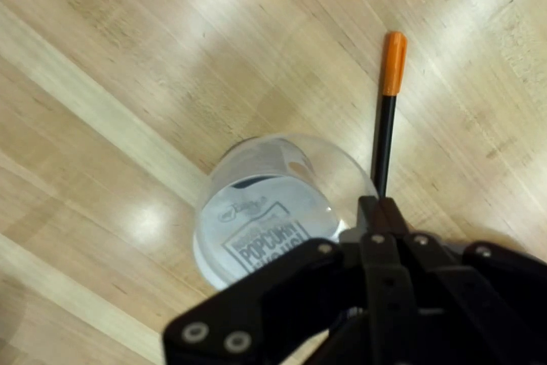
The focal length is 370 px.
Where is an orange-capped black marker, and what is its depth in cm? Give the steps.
Position in the image: (396, 52)
Opposite edges: (375, 188), (398, 32)
Size in pixels = √((398 − 375)² + (188 − 32)²) = 158 px
True size ≈ 10.9 cm
Distance from the camera = focal length × true size / size in pixels = 370 × 10.9 / 158 = 25.5 cm
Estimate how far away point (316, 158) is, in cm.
27.3
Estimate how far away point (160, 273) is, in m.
0.290
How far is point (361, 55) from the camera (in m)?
0.254
